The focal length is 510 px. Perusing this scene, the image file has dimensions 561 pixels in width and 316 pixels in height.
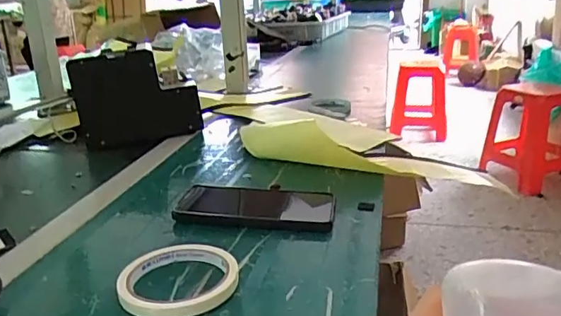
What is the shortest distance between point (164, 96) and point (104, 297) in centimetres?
46.9

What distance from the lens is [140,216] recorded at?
20.99 inches

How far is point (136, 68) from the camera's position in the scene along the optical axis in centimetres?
80.6

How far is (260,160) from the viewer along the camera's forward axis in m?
0.728

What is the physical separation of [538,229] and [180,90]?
1983 mm

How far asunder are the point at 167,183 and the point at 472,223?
1.963 metres

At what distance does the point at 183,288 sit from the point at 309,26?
82.30 inches

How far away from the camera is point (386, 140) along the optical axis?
32.03 inches

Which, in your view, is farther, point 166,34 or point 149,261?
point 166,34

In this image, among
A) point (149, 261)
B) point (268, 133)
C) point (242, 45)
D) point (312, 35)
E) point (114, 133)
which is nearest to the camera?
point (149, 261)

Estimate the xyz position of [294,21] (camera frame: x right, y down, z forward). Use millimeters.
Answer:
(72, -673, 2526)

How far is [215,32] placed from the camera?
56.27 inches

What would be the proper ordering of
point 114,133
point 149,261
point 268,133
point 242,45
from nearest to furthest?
1. point 149,261
2. point 268,133
3. point 114,133
4. point 242,45

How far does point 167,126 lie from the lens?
0.832m

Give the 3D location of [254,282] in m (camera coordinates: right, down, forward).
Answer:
(-0.022, 0.104, 0.427)

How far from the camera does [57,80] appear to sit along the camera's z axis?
1207 millimetres

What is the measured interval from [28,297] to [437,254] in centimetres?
178.7

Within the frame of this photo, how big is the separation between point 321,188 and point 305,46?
1.661 meters

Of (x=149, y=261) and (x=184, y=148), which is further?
(x=184, y=148)

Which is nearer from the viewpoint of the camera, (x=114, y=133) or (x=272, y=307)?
(x=272, y=307)

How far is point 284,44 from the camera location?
219.0 cm

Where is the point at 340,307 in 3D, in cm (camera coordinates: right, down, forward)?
(4.7, 11.5, 39.3)

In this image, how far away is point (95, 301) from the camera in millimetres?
405
